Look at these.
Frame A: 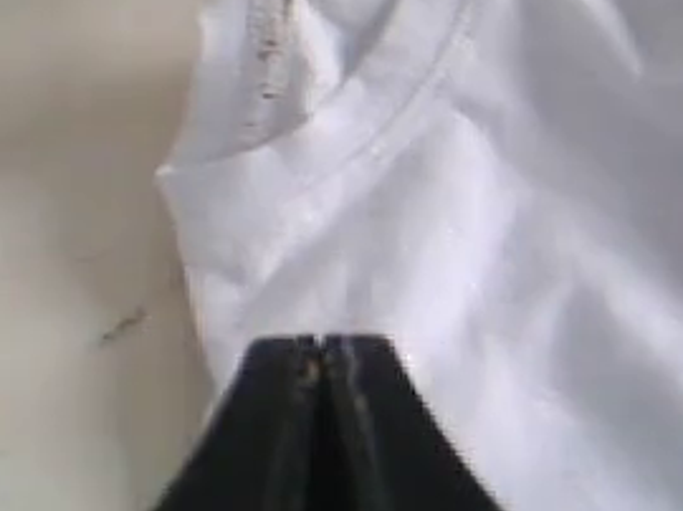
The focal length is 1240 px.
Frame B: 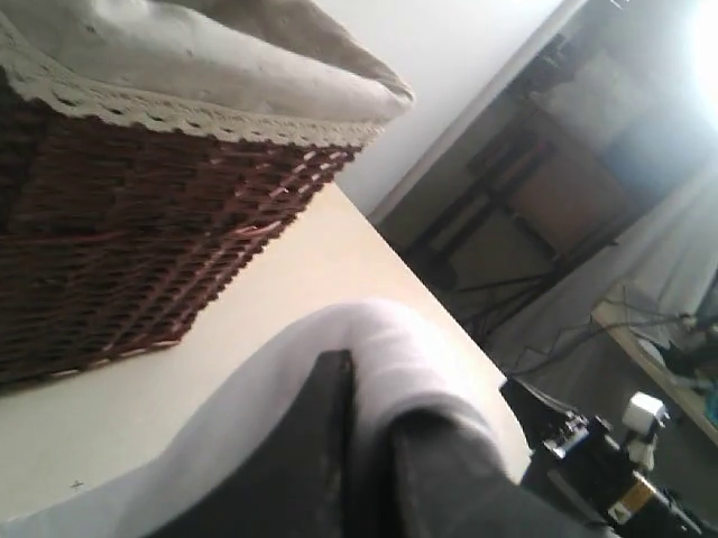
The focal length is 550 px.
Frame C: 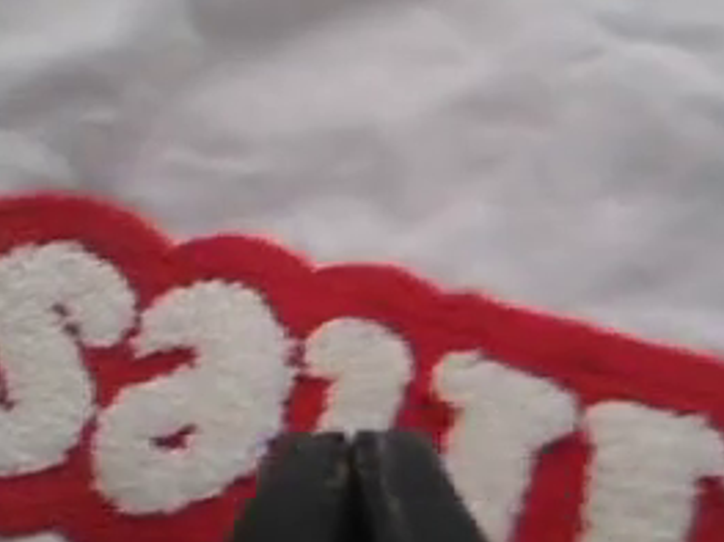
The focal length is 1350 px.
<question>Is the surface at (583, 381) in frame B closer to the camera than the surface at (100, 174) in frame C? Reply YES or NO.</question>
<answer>NO</answer>
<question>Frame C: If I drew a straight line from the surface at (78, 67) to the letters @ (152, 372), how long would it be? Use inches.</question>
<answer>~2.7 inches</answer>
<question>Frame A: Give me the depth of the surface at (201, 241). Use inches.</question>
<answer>~12.9 inches</answer>
